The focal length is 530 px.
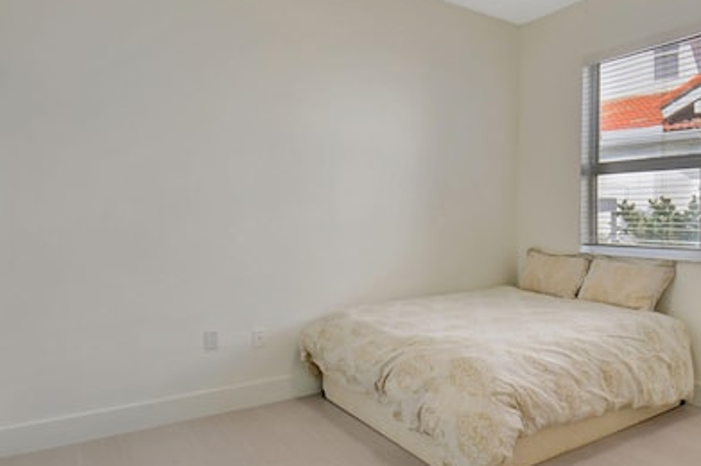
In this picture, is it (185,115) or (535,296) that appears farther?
(535,296)

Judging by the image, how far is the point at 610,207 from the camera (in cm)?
366

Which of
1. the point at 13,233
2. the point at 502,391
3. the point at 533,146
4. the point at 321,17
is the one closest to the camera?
the point at 502,391

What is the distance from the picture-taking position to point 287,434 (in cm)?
278

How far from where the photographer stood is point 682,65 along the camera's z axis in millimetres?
3180

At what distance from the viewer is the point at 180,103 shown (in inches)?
116

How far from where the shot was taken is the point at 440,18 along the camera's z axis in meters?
3.84

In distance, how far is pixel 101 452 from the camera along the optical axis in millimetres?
2627

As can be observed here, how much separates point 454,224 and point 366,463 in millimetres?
2012

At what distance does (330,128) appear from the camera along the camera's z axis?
11.1 ft

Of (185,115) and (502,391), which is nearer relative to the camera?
(502,391)

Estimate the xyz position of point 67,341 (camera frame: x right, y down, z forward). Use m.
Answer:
(-1.36, 0.52, 2.73)

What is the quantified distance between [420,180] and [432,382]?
1.83 metres

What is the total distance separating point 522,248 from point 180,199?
2676 millimetres

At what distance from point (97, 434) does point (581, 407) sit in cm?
235

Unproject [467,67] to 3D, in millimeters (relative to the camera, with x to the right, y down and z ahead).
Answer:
(908, -1278, 3998)

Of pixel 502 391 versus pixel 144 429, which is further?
pixel 144 429

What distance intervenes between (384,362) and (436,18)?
2574 mm

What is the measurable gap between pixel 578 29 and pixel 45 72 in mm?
3378

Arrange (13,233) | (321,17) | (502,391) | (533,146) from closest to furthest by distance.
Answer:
(502,391) < (13,233) < (321,17) < (533,146)

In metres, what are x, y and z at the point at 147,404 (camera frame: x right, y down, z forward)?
(-1.04, 0.89, 2.90)

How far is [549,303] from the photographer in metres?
3.42

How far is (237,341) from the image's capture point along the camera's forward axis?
123 inches
